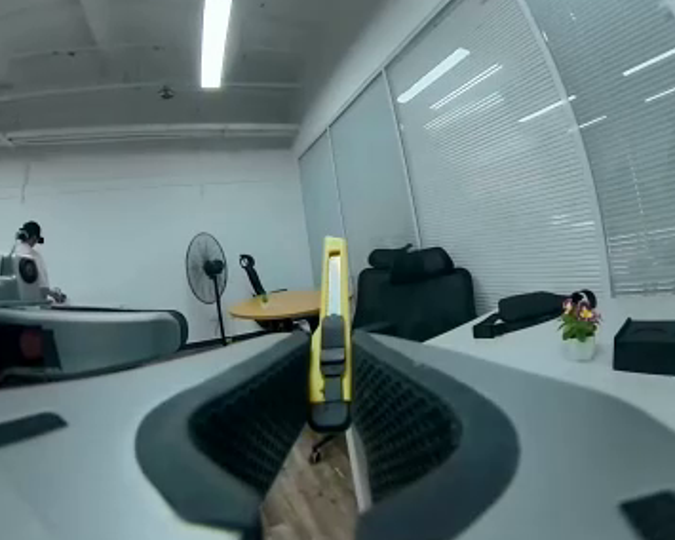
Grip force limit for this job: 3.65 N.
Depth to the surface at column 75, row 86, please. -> around 2.48 metres
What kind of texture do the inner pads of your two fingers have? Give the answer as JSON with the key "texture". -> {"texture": "bumpy grid"}
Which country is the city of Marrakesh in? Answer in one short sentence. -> Marrakesh is in Morocco.
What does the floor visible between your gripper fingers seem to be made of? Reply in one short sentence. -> It seems to be made of wood or a wood-look laminate.
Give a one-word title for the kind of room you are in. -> Office
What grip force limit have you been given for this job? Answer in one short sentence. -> The grip force limit is 3.65 N.
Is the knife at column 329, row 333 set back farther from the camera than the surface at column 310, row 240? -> no
